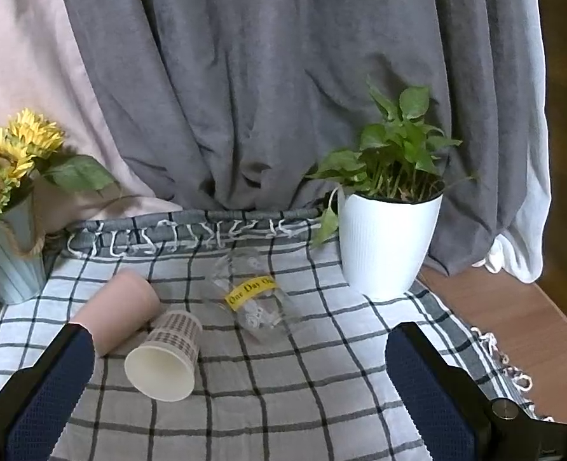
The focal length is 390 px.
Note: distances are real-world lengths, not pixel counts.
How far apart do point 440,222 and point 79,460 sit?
58.2cm

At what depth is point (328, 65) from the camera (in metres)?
0.570

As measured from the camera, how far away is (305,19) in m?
0.526

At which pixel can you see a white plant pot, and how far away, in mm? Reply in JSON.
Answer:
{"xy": [386, 243], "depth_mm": 478}

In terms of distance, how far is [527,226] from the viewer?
21.22 inches

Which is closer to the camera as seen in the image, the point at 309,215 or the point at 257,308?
the point at 257,308

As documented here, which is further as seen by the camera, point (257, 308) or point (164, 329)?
point (257, 308)

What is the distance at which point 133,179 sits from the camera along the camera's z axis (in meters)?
0.657

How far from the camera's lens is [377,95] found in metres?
0.479

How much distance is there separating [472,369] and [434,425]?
400 mm

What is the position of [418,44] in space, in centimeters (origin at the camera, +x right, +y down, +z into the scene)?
(18.9, -24.7, 46.7)

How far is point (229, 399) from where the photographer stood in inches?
15.35

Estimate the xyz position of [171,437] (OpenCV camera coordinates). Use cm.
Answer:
(-10.6, 21.0, 34.3)

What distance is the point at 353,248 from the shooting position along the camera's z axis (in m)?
0.515

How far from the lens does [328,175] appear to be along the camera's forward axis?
1.488ft

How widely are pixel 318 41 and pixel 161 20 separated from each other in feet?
0.777

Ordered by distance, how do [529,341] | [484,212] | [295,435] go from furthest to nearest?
[484,212] > [529,341] > [295,435]

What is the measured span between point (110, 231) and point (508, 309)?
0.649 metres

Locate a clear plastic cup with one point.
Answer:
[256,294]
